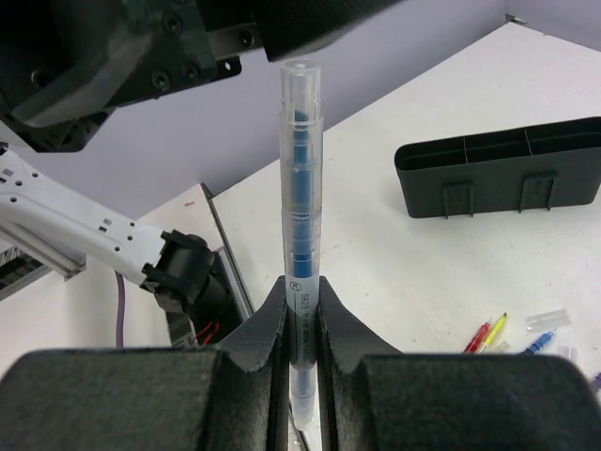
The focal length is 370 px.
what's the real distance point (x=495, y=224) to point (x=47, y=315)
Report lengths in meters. 0.771 m.
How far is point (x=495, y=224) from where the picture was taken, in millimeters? 488 mm.
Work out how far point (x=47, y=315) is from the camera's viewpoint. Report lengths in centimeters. 67.3 cm.
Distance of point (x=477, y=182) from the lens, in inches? 18.0 in.
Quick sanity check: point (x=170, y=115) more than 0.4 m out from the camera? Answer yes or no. Yes.
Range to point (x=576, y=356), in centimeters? 37.0 cm.
